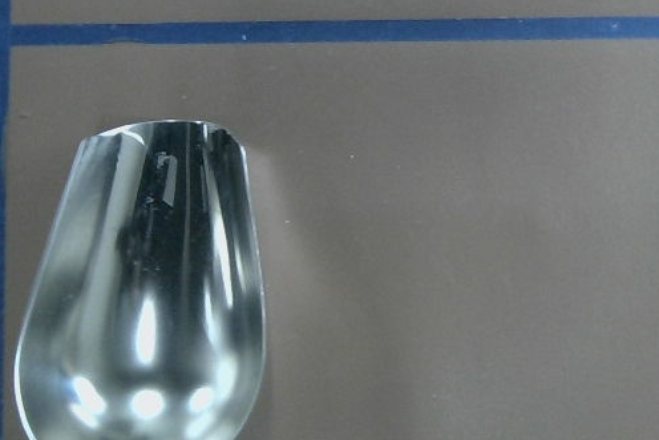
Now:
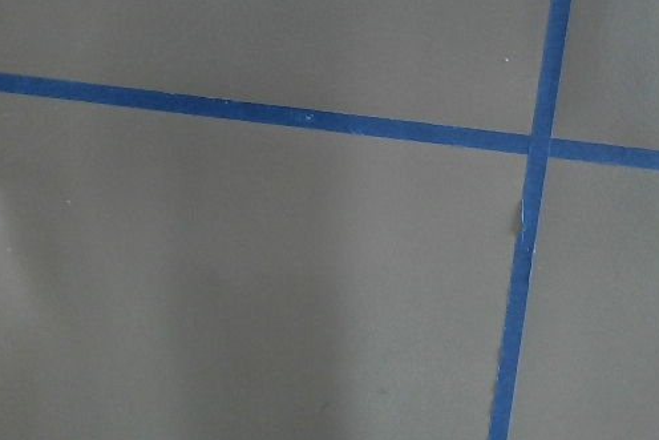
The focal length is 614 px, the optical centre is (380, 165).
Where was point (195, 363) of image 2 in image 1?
[519, 327]
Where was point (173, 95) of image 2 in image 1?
[459, 21]
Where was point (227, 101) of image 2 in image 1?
[521, 21]
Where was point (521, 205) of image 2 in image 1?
out of view
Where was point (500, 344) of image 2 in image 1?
out of view
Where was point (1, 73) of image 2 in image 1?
[264, 22]
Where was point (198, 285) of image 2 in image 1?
[511, 234]
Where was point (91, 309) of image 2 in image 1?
[389, 279]
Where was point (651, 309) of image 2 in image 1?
out of view
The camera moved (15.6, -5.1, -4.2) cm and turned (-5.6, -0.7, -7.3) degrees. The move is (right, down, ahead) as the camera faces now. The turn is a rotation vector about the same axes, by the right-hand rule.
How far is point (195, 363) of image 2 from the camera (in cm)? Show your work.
In image 1: (519, 327)
Lens distortion: small
Without the rotation = (519, 327) rotated by (5.6, 0.7, 7.3) degrees = (506, 281)
Shift in x = 506 - 195 = 311 px
Pixels from centre = 506 - 380 = 126 px
Depth = (focal length * move right - pixels from centre * move ahead) / shift = (614 * 15.6 - 126 * (-4.2)) / 311 = (9578.4 - (-529.2)) / 311 = 10107.6 / 311 = 32.5 cm
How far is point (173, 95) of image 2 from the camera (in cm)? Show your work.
In image 1: (459, 21)
Lens distortion: small
Without the rotation = (459, 21) rotated by (5.6, 0.7, 7.3) degrees = (491, -32)
Shift in x = 491 - 173 = 318 px
Pixels from centre = 491 - 380 = 111 px
Depth = (focal length * move right - pixels from centre * move ahead) / shift = (614 * 15.6 - 111 * (-4.2)) / 318 = (9578.4 - (-466.2)) / 318 = 10044.6 / 318 = 31.6 cm
